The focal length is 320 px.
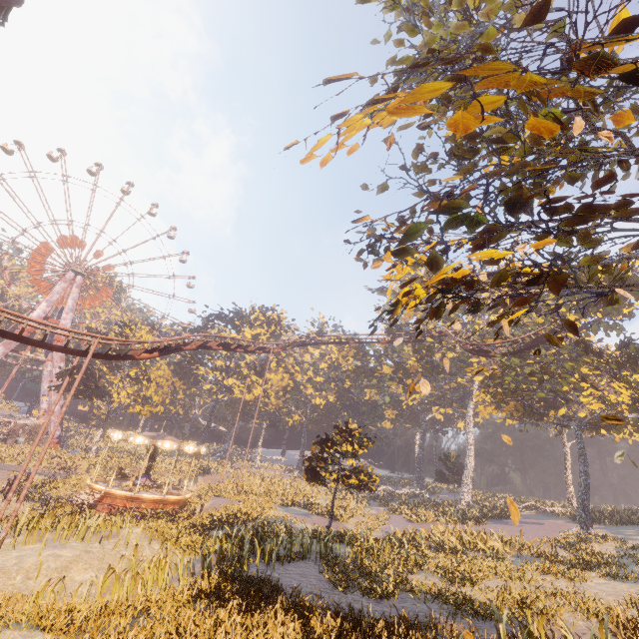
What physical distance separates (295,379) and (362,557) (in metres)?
58.4

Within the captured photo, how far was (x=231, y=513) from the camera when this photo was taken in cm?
2392

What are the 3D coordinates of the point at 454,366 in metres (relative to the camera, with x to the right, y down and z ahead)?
(22.84, 8.01, 53.94)

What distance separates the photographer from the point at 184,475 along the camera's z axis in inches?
1668

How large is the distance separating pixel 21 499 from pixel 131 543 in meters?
5.19

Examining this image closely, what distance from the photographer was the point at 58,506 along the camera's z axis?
798 inches

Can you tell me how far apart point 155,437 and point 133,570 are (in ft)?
49.6

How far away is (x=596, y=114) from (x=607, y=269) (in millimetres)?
5920

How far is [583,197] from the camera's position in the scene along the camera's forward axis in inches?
148

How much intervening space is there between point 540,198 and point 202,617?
11.7 metres

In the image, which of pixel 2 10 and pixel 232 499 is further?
pixel 232 499

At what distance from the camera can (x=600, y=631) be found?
5926 millimetres

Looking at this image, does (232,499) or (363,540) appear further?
(232,499)

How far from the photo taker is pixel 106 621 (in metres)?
7.62

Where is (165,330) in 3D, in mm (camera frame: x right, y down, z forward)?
(-38142, 2839, 79000)

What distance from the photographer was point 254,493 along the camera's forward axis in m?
33.2

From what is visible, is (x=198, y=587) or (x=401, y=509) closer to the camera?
(x=198, y=587)

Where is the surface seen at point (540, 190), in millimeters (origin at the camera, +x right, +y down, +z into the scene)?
(3434, -2008, 4961)

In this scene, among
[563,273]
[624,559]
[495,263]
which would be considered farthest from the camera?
[624,559]

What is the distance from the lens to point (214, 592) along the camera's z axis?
9594mm

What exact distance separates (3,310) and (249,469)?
6367 centimetres

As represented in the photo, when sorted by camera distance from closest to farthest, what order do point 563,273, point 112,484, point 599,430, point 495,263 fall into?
point 563,273, point 495,263, point 112,484, point 599,430

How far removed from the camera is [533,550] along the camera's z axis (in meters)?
16.1
